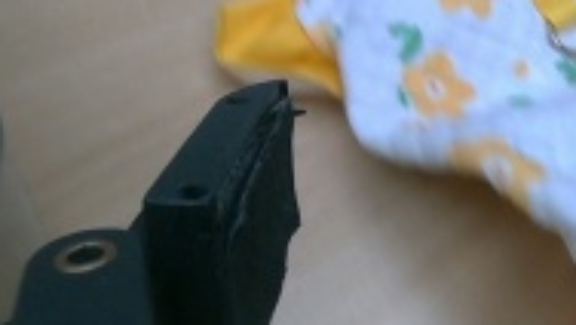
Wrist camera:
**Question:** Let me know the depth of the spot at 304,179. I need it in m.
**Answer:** 0.235 m

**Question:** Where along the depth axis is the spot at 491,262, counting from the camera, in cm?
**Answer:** 21.5 cm

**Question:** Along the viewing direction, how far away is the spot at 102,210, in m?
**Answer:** 0.232 m

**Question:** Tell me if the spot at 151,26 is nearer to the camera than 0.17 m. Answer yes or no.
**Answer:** no

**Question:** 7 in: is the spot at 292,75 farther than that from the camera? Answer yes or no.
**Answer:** yes

